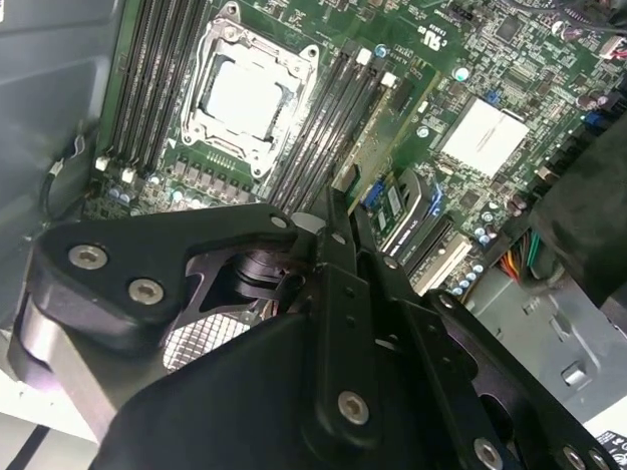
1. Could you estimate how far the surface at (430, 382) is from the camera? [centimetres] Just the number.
7.9
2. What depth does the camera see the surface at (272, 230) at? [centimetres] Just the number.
11.2
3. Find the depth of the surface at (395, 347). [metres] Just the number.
0.098
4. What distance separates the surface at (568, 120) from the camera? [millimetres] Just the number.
270
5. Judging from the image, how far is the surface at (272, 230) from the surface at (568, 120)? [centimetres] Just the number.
25.7
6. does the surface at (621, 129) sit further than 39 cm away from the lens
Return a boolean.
false
